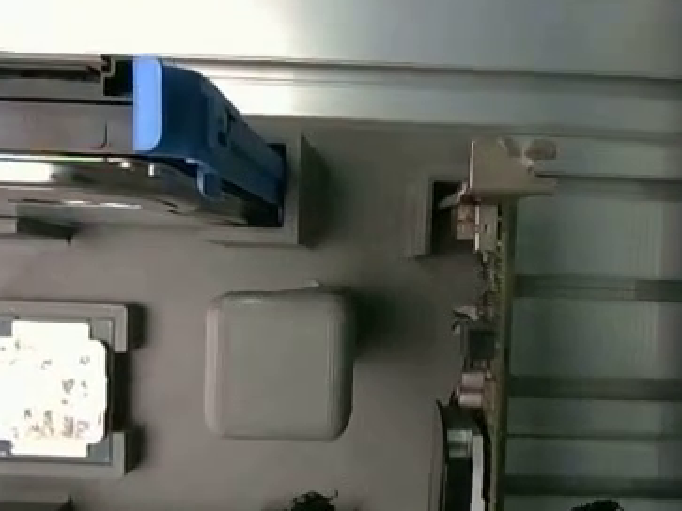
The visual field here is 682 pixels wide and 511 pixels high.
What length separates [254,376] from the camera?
146 mm

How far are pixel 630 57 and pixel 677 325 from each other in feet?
0.349

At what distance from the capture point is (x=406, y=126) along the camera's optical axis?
0.288m

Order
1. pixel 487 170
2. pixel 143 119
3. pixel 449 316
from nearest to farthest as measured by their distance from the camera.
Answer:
pixel 143 119, pixel 487 170, pixel 449 316

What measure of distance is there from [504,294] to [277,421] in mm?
85

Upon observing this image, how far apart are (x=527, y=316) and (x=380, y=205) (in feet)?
0.236

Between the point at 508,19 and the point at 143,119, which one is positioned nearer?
the point at 143,119

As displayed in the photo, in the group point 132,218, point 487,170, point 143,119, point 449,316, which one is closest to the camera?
point 143,119

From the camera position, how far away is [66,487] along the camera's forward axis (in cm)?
29.1

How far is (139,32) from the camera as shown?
0.300 meters

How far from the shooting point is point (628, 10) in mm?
282

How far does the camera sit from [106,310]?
281 mm

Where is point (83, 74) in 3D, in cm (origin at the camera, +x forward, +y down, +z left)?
(14.1, -3.3, 4.6)

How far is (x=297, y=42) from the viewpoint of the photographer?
295 millimetres

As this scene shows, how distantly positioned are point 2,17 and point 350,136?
0.471ft

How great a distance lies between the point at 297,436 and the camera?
0.147m

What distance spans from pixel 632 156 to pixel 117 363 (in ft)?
0.697

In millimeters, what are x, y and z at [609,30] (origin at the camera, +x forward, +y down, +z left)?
(283, -87, -104)

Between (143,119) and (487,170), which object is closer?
(143,119)

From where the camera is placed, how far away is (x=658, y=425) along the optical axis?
278mm

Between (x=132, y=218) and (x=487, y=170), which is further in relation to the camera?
(x=132, y=218)

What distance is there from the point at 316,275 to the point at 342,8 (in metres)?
0.104

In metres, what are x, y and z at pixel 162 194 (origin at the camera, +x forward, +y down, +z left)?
(0.163, -0.013, 0.038)
